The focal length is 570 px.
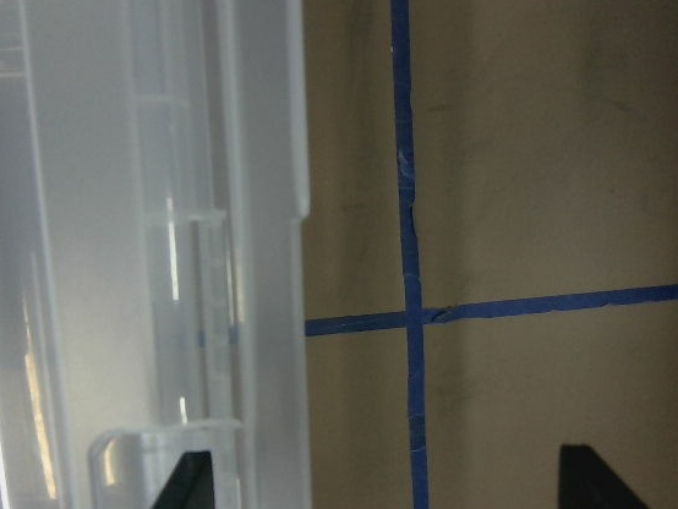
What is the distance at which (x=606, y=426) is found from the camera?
363mm

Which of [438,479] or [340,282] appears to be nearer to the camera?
[340,282]

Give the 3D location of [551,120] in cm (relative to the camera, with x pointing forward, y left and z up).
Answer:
(32.5, -12.1, 7.7)

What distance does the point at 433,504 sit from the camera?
1.176 feet

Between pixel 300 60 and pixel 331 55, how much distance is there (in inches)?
0.66

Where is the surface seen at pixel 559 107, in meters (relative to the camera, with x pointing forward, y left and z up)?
(0.324, -0.126, 0.084)

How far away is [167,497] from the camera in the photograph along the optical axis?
0.122 meters

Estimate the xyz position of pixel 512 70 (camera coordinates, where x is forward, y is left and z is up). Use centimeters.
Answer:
(31.8, -9.7, 10.3)

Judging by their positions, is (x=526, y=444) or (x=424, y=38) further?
(x=526, y=444)

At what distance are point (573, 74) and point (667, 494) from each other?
11.15 inches

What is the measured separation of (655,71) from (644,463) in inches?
9.74

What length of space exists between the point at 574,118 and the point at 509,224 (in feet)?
0.232

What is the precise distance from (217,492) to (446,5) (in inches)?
12.01

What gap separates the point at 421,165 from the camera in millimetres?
321

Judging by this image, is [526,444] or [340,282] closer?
[340,282]

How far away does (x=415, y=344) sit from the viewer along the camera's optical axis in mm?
339

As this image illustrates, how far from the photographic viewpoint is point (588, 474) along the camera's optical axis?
12.8 cm

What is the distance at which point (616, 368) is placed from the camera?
1.171 ft

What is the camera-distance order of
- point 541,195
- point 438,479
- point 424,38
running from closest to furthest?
1. point 424,38
2. point 541,195
3. point 438,479

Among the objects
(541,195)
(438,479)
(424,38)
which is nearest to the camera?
(424,38)

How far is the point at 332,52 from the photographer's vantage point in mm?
305

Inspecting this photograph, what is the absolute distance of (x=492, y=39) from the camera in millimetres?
313

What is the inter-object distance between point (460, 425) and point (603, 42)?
240 mm
